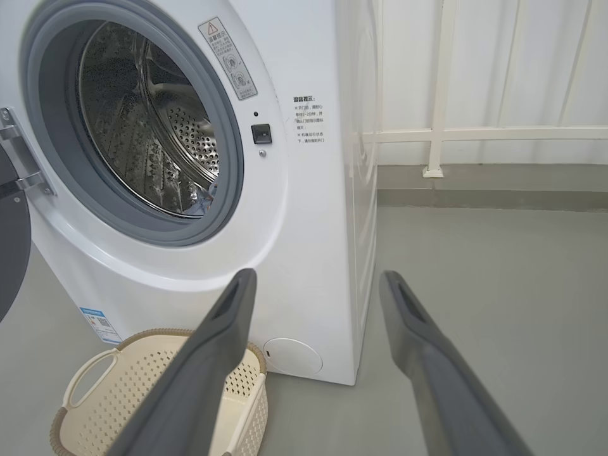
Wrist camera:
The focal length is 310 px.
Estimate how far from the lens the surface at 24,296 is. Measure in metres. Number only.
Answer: 0.894
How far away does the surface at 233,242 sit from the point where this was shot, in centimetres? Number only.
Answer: 45.1
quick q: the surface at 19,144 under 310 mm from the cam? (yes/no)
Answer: no
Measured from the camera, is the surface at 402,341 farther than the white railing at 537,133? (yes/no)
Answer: no
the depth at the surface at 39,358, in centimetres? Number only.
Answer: 68.4
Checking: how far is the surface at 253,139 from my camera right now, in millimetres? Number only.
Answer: 362
